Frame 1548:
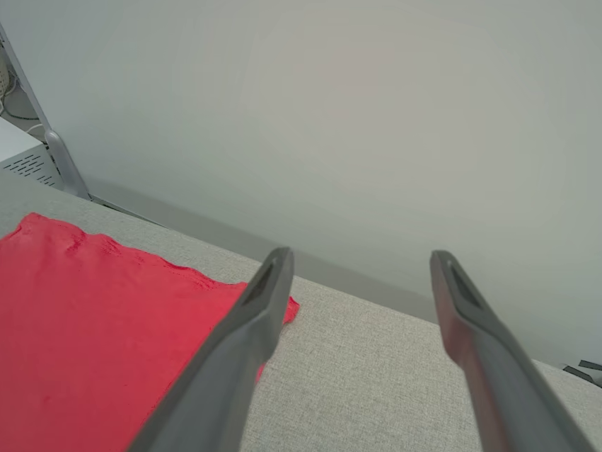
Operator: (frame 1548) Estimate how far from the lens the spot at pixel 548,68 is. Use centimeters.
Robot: 29.1 centimetres
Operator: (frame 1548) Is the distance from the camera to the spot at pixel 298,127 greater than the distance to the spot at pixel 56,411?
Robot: yes
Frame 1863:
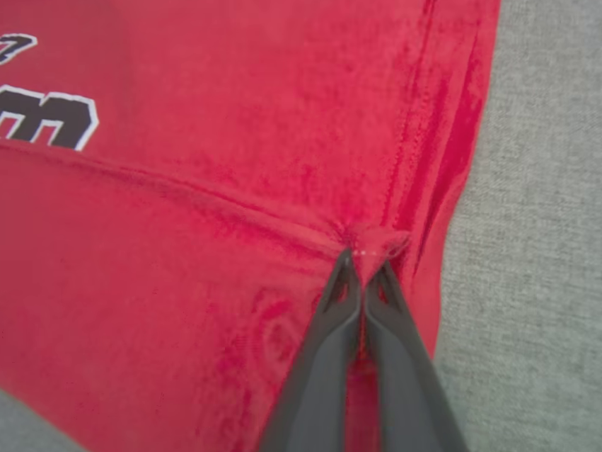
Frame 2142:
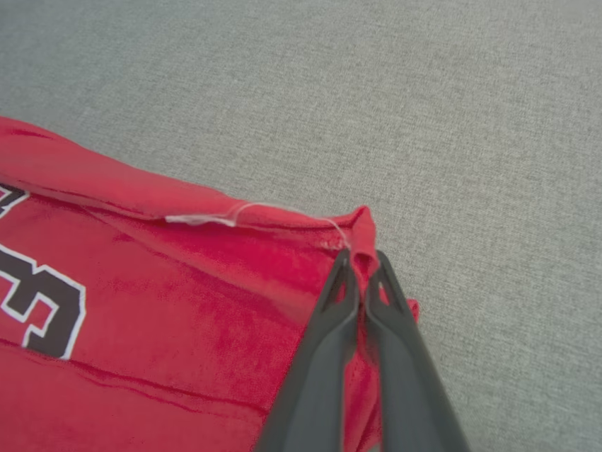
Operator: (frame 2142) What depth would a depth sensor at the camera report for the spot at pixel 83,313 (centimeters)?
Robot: 17.8 centimetres
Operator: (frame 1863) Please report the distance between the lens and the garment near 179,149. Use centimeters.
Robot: 13.9 centimetres
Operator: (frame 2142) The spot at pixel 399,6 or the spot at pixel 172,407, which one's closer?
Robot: the spot at pixel 172,407
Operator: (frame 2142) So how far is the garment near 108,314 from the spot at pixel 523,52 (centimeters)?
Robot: 27.5 centimetres
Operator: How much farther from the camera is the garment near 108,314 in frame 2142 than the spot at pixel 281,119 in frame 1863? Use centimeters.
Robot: 4.4 centimetres
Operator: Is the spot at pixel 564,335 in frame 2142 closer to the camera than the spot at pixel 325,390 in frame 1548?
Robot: yes
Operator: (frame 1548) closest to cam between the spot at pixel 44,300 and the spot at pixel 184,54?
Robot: the spot at pixel 44,300
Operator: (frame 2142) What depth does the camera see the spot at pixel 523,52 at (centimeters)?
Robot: 19.9 centimetres
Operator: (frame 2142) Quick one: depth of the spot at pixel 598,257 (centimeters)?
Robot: 14.2 centimetres
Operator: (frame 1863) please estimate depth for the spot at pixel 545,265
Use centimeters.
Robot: 9.0 centimetres
